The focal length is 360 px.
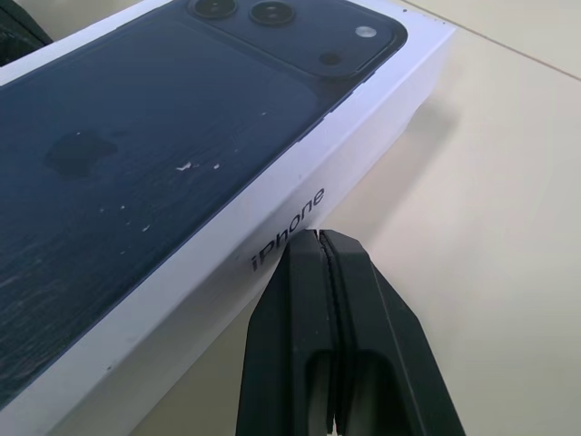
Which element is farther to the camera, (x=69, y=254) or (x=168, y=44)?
(x=168, y=44)

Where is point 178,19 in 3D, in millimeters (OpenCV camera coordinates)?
(-35, -64, 115)

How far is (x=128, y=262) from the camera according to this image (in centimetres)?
7.0

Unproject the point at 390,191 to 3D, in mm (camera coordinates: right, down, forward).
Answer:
(38, -10, 130)

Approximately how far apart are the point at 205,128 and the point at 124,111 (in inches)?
0.89

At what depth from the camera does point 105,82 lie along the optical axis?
9.8 cm

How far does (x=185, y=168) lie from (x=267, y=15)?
0.218 feet

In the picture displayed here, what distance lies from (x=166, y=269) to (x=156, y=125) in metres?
0.039

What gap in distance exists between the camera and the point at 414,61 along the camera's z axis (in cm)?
10.5

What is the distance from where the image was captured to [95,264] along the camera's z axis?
0.070 meters

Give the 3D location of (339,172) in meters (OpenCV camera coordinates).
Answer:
(0.015, -0.013, 0.100)

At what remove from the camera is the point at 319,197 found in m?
0.100

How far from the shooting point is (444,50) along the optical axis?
0.119m

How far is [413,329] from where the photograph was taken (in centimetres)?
6.3

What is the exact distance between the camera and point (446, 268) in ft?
0.381

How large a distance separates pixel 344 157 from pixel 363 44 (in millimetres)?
39

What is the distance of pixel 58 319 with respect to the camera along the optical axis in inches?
2.53

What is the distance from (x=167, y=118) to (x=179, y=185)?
0.86 inches

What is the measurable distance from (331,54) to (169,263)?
76mm

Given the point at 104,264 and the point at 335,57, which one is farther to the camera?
the point at 335,57
